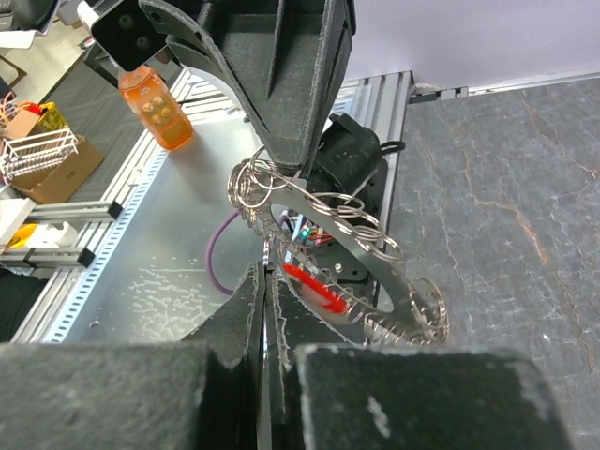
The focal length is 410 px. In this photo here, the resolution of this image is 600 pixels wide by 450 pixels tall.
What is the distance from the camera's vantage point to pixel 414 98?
2.225 feet

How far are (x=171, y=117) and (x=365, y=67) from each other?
0.37 m

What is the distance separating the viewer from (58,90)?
3695 millimetres

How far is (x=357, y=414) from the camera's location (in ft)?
0.10

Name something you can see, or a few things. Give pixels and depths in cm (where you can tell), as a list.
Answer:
- keyring (342, 211)
- orange bottle (154, 97): 72.3 cm
- red key (315, 289)

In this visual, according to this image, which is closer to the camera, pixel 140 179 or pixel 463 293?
pixel 463 293

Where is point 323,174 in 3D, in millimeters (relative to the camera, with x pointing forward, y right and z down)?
(438, 24, -54)

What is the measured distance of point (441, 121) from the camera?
60.9 centimetres

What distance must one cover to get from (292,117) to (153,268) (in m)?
0.52

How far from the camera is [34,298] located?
0.70 meters

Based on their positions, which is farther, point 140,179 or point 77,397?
point 140,179

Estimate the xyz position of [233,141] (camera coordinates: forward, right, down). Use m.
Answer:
(0.761, -0.127, -0.159)

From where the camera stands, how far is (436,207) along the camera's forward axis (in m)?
0.52

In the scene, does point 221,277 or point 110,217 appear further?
point 110,217

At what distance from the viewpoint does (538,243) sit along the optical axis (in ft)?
1.47

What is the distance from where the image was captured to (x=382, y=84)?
0.70 m

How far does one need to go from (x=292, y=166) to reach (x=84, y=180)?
2.71 m

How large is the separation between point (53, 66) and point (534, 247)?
4534 millimetres
